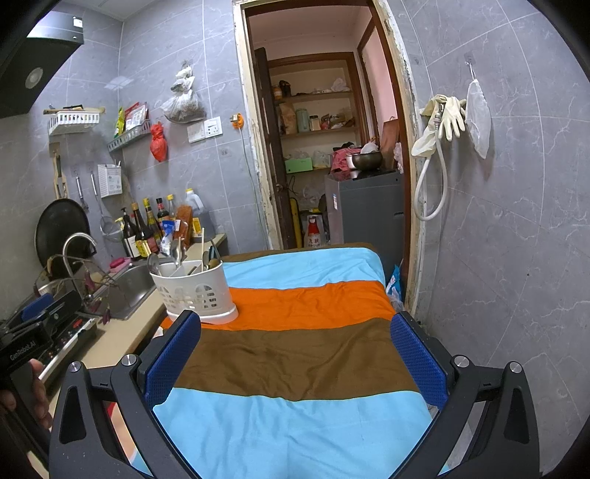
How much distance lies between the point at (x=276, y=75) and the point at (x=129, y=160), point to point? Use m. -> 1.744 m.
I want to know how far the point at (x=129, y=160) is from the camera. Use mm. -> 936 mm.
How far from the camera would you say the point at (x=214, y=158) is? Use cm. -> 93.2 cm.
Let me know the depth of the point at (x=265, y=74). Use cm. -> 143.0 cm.
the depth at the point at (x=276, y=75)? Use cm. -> 185.1 cm.
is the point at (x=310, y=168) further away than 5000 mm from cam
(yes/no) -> No.
